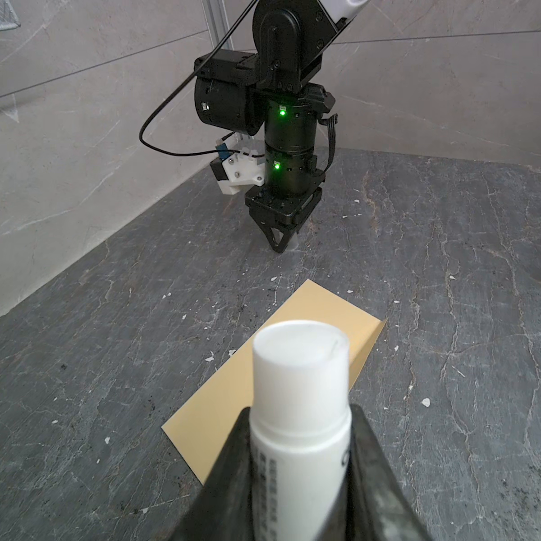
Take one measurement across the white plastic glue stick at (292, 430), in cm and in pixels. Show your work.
Actual size ≈ 2.3 cm
Endpoints: (250, 430), (350, 430)
Apparent size = 350 - 250 = 100 px
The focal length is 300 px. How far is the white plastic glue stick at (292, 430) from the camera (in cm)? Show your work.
Depth = focal length * actual size / apparent size = 300 * 2.3 / 100 = 6.9 cm
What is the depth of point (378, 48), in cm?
58.7
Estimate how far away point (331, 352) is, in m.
0.066
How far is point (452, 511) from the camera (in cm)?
22.0
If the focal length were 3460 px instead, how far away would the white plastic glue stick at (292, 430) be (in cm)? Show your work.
Depth = focal length * actual size / apparent size = 3460 * 2.3 / 100 = 79.6 cm
